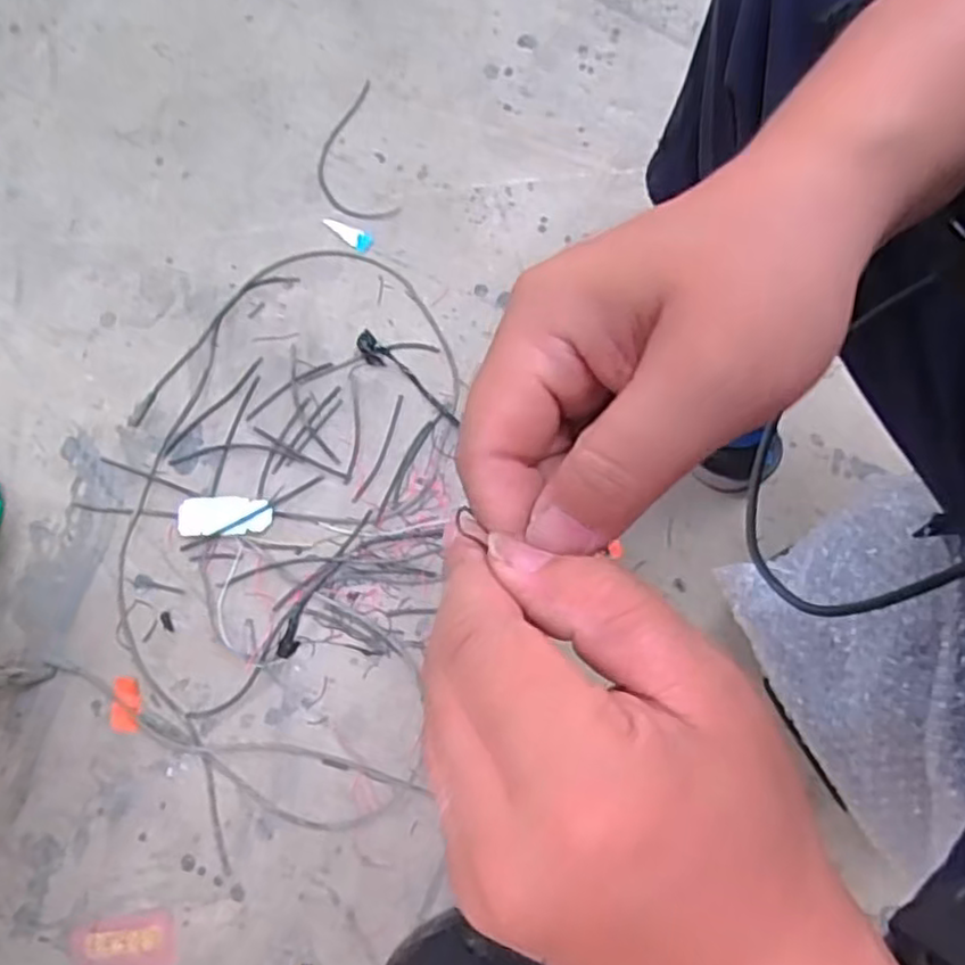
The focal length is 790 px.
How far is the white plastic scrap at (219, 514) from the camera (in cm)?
77.6
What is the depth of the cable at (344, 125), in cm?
85.9
